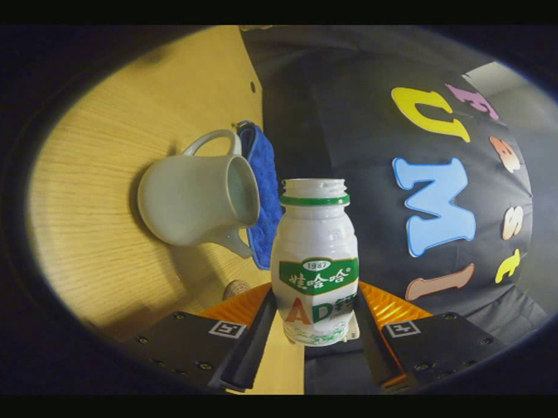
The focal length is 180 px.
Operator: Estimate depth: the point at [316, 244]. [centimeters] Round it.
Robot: 9 cm
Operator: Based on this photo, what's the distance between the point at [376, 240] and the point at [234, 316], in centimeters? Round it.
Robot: 48 cm
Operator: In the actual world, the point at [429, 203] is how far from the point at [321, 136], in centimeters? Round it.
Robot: 40 cm
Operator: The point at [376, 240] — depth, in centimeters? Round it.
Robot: 45 cm
